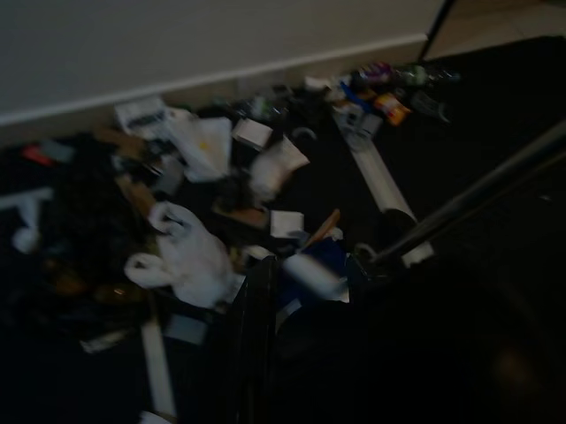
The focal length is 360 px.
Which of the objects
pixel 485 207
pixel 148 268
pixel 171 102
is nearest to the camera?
pixel 485 207

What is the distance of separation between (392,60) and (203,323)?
81.1cm

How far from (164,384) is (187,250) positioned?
0.239 metres

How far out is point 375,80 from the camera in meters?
0.926

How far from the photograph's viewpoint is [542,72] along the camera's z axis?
1.016 m

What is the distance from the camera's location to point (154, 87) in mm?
810

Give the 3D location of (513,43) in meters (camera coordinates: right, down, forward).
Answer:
(0.670, -0.496, 1.062)

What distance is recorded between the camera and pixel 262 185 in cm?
77.4

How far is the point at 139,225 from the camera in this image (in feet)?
2.340

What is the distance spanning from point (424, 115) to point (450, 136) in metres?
0.085

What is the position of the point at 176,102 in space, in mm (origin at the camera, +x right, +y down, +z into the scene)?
(-261, -258, 857)

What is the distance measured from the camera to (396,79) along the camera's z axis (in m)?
0.940

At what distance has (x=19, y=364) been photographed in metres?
0.628

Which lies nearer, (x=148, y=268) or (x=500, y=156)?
(x=148, y=268)

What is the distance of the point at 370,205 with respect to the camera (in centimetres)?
81.3

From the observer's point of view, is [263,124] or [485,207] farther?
[263,124]

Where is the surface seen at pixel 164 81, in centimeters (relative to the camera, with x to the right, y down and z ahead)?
(-27.2, -29.2, 80.8)

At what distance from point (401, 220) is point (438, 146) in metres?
0.240

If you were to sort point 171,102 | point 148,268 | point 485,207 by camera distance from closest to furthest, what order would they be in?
point 485,207 → point 148,268 → point 171,102

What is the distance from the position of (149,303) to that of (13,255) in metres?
0.289

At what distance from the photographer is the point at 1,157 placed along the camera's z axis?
2.580 feet

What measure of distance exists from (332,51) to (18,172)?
30.41 inches

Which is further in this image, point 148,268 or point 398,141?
point 398,141
